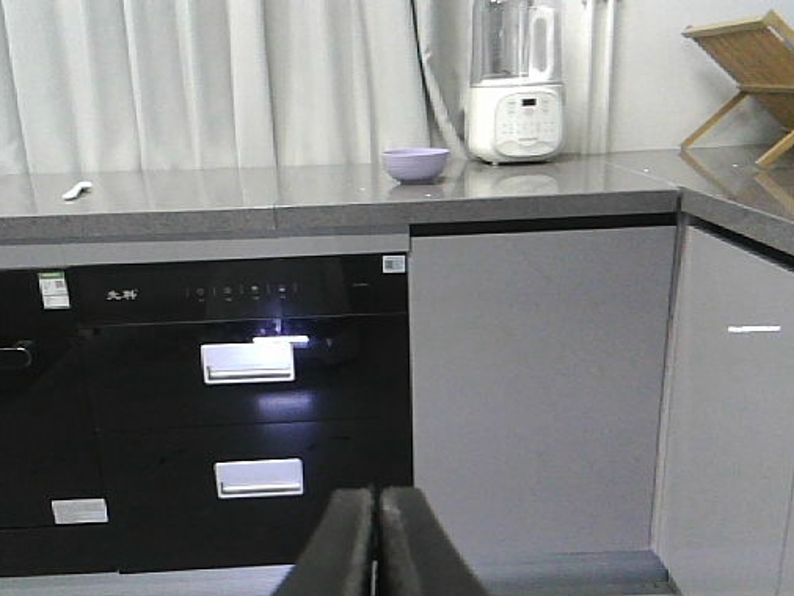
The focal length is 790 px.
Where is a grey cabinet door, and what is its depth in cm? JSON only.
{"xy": [537, 392], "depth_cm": 146.4}
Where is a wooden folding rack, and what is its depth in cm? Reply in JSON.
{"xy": [780, 79], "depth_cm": 159.7}
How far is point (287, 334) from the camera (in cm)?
141.5
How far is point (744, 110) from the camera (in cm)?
189.4
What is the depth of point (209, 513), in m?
1.543
